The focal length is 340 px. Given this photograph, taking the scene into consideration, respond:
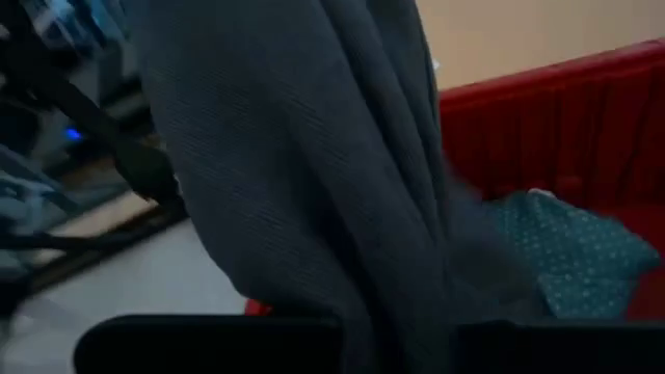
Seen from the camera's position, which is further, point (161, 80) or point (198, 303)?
point (198, 303)

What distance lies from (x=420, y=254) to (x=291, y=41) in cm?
5.8

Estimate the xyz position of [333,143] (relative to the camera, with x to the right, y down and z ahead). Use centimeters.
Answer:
(0.0, -1.1, 7.9)

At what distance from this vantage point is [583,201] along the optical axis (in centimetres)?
37.7

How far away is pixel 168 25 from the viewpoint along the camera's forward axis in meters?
0.076

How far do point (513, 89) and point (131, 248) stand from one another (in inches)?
29.10

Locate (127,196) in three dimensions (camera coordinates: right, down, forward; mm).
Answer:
(-457, 18, 740)

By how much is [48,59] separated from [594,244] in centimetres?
69.7

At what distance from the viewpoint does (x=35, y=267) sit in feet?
2.262

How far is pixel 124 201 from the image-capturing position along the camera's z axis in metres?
0.730

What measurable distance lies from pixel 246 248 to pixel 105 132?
1.901ft

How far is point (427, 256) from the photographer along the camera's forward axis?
0.267 feet

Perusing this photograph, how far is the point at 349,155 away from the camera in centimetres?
8.0

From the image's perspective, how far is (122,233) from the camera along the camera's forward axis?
2.235 ft

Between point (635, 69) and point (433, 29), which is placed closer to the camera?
point (635, 69)

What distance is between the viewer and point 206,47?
77 millimetres

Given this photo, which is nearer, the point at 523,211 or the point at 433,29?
the point at 523,211

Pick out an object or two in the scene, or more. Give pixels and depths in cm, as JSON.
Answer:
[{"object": "teal-green dotted shirt", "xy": [561, 256], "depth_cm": 28.0}]
